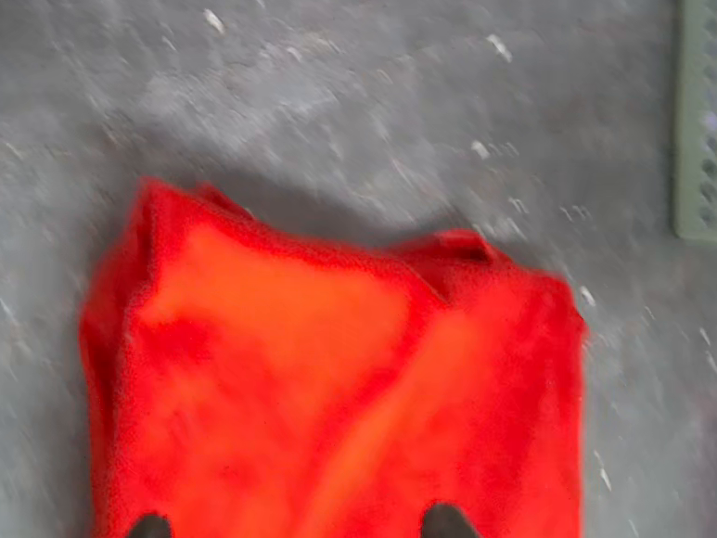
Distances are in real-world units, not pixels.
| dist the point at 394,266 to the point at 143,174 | 0.098 meters |
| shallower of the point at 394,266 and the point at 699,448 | the point at 394,266 |
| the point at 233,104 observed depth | 0.222 meters |
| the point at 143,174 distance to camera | 0.202 meters |
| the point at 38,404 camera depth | 0.186 meters |
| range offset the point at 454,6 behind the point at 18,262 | 0.118 meters |
